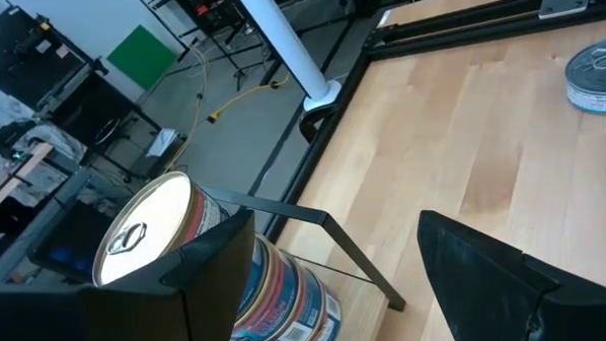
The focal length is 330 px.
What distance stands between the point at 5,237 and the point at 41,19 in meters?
1.657

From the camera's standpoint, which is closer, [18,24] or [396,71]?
[396,71]

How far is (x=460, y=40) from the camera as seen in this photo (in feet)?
1.730

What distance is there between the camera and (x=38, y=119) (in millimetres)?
2667

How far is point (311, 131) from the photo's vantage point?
0.597m

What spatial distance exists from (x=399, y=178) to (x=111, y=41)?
4521 millimetres

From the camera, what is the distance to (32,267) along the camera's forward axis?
100.36 inches

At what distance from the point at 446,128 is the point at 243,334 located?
363 millimetres

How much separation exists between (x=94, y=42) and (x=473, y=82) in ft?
14.667

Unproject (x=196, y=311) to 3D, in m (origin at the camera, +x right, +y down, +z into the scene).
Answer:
(-0.022, 0.029, 0.067)

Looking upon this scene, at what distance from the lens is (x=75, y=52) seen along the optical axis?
8.643 feet

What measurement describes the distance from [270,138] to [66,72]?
5.740 feet

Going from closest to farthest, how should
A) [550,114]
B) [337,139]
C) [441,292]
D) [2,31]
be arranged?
[441,292] < [550,114] < [337,139] < [2,31]

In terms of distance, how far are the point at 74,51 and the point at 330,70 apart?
206.7 centimetres

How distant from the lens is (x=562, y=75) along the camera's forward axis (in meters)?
0.400

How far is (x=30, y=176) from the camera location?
2.552m

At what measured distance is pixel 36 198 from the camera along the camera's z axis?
8.520 ft

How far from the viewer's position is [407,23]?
0.625 m

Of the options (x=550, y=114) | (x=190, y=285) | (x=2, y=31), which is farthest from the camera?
(x=2, y=31)

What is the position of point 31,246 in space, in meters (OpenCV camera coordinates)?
(-1.838, 0.512, 2.203)

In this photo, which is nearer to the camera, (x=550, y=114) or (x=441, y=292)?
(x=441, y=292)

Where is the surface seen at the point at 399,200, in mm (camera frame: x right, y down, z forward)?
(124, 38, 419)

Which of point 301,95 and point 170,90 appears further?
point 170,90
